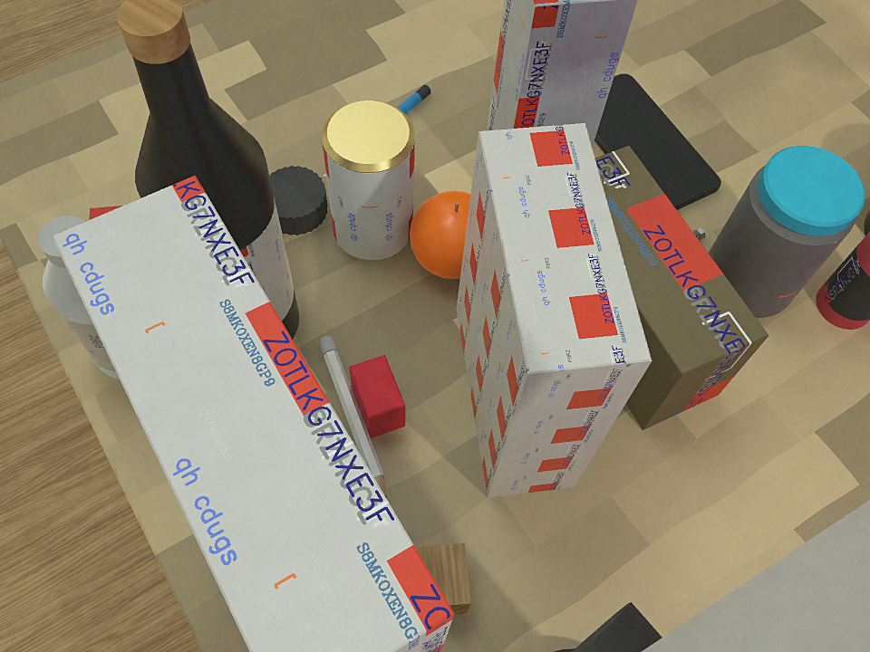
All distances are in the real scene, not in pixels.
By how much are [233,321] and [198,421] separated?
41 millimetres

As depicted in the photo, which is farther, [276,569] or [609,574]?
[609,574]

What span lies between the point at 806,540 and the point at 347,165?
0.416 metres

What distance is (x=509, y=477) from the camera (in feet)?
1.837

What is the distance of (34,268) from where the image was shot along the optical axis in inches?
26.41

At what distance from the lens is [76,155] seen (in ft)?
2.379

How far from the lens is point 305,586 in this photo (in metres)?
0.271

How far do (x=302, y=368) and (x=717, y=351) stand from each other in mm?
333

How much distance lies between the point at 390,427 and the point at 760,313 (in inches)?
12.04

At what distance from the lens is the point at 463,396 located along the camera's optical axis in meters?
0.633

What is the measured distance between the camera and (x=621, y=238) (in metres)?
0.584

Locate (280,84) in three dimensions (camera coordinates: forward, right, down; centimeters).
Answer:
(77.2, -14.2, -22.2)

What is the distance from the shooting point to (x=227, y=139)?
18.11 inches

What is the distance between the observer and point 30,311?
4.356 feet

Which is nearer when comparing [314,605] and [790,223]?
[314,605]

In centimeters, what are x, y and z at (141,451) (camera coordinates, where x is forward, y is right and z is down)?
(60.3, -21.1, 9.0)
